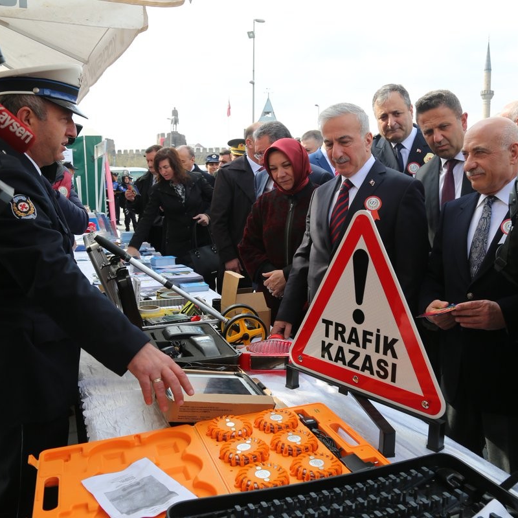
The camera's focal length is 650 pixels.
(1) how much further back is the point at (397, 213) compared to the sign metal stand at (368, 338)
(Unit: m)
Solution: That's about 0.84 metres.
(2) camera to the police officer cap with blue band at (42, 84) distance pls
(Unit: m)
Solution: Roughly 1.94 metres from the viewpoint.
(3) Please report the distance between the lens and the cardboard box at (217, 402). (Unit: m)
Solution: Estimated at 1.68 metres.
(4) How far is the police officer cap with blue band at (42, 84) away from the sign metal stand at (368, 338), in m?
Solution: About 1.20 metres.
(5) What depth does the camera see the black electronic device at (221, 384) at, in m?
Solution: Depth: 1.90 metres.
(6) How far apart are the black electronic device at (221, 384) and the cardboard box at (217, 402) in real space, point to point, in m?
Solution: Best guess: 0.22 metres.
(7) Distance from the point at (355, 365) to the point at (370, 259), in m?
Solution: Roughly 0.30 metres.
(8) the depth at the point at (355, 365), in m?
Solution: Estimated at 1.78 metres.
